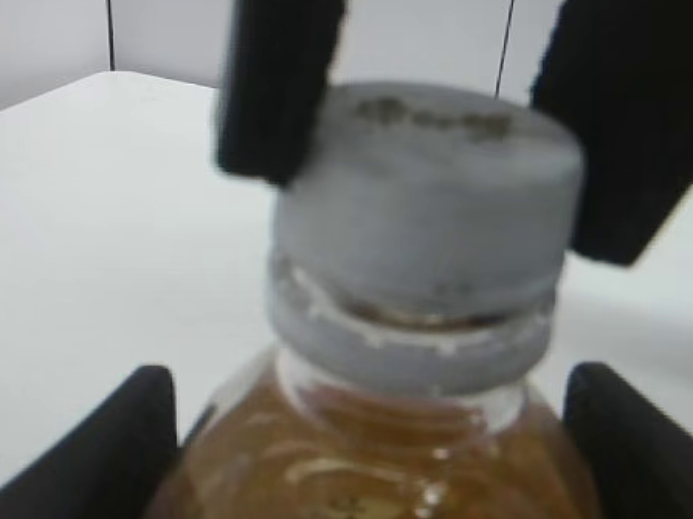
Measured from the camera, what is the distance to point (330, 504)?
81mm

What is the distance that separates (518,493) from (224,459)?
1.31 inches

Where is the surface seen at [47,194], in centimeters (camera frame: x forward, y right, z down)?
(49.7, -19.4, -4.3)

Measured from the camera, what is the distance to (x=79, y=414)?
33.4cm

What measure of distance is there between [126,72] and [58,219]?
28.3 cm

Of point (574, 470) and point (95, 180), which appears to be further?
point (95, 180)

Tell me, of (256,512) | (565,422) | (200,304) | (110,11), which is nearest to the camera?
(256,512)

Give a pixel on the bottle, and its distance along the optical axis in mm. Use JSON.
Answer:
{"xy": [369, 504], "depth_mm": 82}

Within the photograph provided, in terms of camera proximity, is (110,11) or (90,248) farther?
(110,11)

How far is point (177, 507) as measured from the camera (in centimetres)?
8.7

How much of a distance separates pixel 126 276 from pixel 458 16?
0.356 m

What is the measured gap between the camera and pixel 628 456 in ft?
0.315

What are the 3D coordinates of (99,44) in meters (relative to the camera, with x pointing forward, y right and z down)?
(0.721, -0.236, -0.206)

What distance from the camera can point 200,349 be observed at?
0.378m

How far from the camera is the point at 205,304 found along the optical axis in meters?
0.409

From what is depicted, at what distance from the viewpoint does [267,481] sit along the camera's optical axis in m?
0.084

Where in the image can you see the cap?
[425, 216]

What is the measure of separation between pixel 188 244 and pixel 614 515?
383mm

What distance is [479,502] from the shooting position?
0.086m
